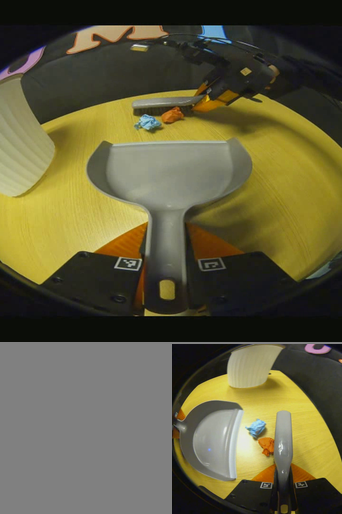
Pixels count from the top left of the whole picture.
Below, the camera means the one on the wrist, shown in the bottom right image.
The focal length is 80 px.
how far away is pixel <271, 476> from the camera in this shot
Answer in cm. 8.7
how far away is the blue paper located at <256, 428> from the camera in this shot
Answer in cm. 16.8
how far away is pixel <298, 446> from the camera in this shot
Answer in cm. 16.5
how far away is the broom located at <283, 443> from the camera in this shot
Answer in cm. 11.0
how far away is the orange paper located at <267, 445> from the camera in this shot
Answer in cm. 15.1
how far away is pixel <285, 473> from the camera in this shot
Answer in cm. 8.8
